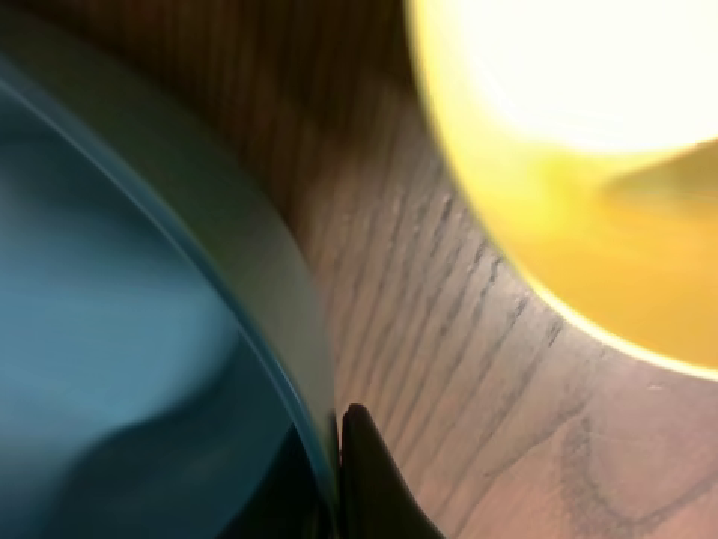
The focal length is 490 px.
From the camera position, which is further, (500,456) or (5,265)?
(500,456)

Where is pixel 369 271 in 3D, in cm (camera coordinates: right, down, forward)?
(0.2, 0.1, 12.4)

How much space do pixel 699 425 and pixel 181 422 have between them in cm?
14.7

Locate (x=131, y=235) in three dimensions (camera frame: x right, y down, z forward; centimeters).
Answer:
(-5.7, -0.8, 11.9)

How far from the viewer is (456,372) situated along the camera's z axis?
0.450ft

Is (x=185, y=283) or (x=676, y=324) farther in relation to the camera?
(x=185, y=283)

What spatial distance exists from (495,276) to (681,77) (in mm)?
55

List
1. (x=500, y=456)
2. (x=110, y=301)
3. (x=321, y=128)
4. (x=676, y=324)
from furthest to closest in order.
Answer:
(x=500, y=456) > (x=110, y=301) > (x=321, y=128) > (x=676, y=324)

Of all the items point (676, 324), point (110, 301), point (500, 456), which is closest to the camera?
point (676, 324)

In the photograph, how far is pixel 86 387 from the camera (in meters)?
0.140

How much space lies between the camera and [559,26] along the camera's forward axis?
9.5 cm

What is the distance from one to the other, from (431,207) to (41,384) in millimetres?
125

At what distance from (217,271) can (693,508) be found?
17.1cm

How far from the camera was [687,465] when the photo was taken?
0.487 ft

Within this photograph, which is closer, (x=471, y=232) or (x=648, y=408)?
(x=471, y=232)

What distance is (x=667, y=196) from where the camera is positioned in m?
0.108

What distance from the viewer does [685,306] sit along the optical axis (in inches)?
3.44

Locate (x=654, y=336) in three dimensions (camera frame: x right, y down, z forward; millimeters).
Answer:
(46, 10, 79)

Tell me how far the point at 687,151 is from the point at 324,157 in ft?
0.252

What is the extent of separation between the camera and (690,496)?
0.506 feet

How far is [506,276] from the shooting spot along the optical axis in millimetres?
123

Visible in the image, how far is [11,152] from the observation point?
0.110m

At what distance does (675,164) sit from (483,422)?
0.272 feet
